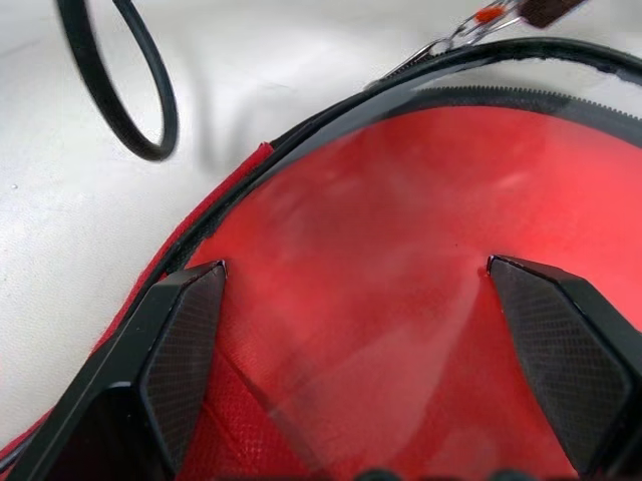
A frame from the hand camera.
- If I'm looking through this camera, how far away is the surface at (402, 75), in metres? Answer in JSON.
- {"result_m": 0.127}
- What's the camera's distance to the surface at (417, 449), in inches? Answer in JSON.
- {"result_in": 3.3}
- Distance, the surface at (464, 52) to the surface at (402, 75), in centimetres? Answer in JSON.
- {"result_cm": 2.3}
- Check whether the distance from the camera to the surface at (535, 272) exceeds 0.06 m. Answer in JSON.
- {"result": true}
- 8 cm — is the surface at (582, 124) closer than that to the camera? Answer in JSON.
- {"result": false}
